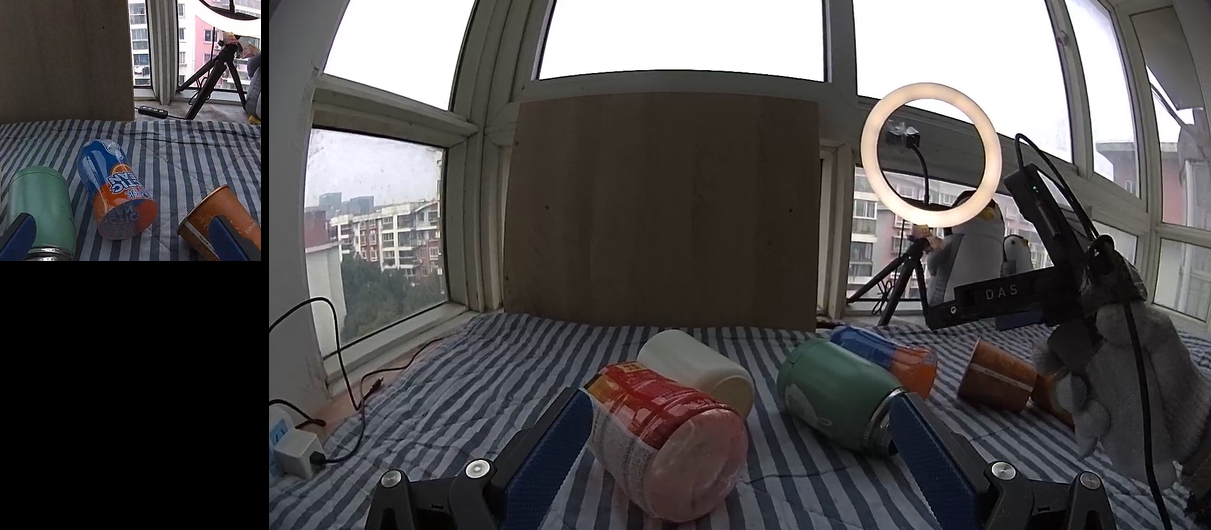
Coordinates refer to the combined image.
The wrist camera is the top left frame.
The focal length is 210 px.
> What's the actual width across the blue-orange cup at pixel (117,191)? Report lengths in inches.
2.1
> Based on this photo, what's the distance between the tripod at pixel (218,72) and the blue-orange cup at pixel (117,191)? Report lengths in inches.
12.1
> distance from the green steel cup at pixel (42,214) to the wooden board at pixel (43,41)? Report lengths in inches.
14.8
